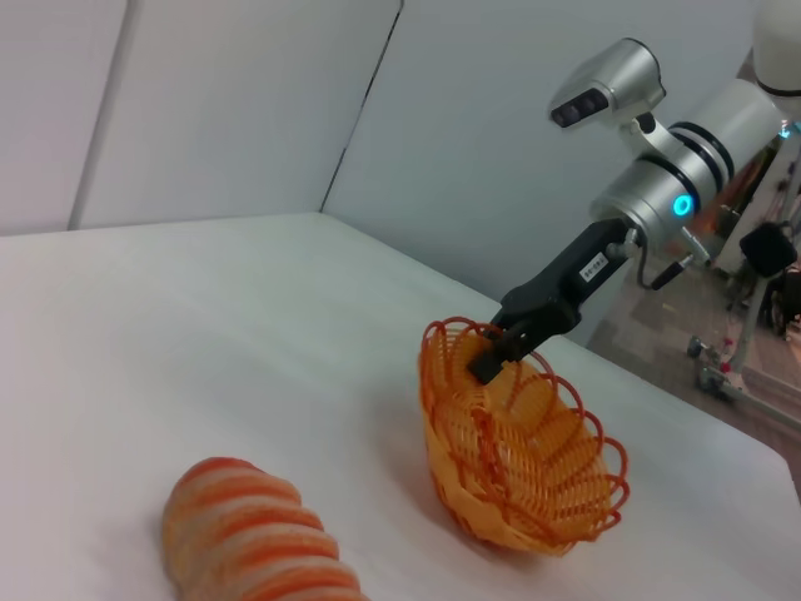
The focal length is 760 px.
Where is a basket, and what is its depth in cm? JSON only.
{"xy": [505, 487], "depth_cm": 41.1}
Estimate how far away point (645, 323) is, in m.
4.210
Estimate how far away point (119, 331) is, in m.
0.456
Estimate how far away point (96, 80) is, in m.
0.515
